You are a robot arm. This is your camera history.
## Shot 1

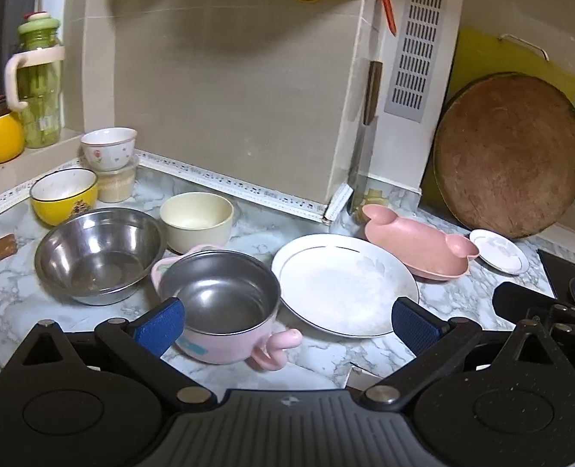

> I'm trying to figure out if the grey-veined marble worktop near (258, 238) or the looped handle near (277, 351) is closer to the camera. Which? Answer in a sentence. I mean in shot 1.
When the grey-veined marble worktop near (258, 238) and the looped handle near (277, 351) are compared by distance to the camera, the closer is the looped handle.
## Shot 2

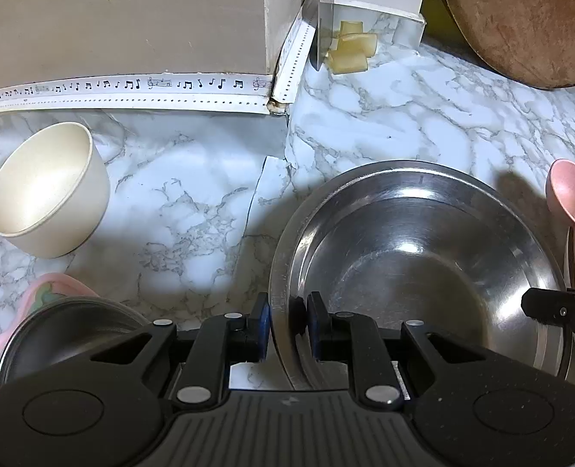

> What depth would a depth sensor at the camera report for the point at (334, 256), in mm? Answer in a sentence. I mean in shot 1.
The depth of the point at (334, 256) is 485 mm.
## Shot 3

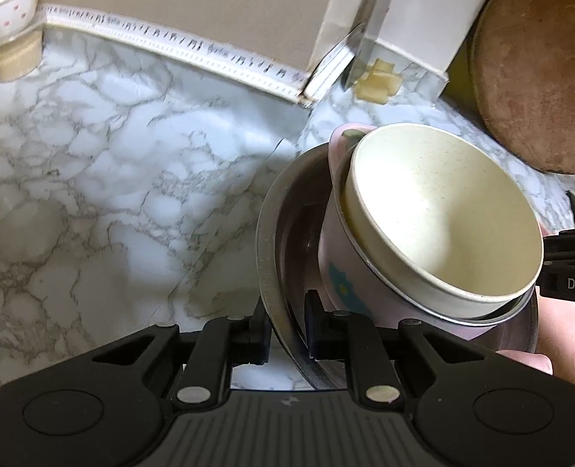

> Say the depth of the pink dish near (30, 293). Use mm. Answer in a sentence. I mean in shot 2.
Measured from the camera, the pink dish near (30, 293) is 137 mm away.
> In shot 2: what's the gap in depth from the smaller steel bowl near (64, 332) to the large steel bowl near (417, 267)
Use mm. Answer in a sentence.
The depth gap between the smaller steel bowl near (64, 332) and the farther large steel bowl near (417, 267) is 65 mm.
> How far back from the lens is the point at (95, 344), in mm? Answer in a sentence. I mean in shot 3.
The camera depth at the point at (95, 344) is 177 mm.
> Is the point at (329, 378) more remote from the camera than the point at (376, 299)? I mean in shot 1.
no
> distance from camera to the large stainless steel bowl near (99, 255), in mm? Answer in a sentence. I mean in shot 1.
The range from the camera to the large stainless steel bowl near (99, 255) is 426 mm.
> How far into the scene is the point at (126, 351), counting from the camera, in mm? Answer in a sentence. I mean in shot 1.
Seen from the camera, the point at (126, 351) lies at a depth of 77 mm.
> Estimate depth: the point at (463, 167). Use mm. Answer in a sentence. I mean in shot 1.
Relative to the camera, the point at (463, 167) sits at a depth of 590 mm.
